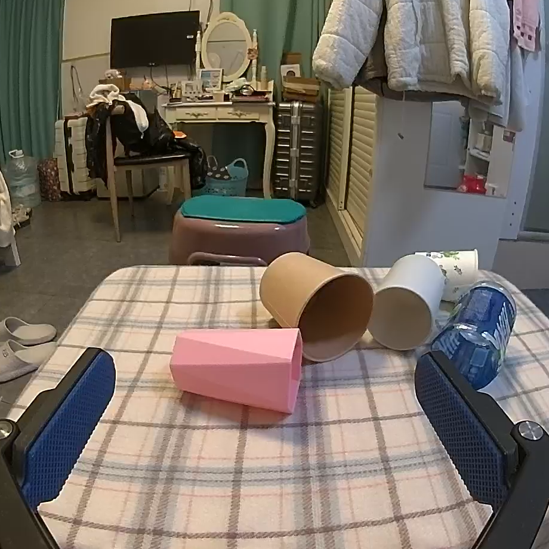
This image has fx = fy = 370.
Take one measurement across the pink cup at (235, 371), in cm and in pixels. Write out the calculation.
Physical span ≈ 5.6 cm
Endpoints: (234, 403), (237, 329)
Span in the image = √((237 - 234)² + (403 - 329)²) = 74 px
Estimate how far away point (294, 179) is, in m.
2.400
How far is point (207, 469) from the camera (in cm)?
21.8
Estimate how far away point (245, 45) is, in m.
2.382
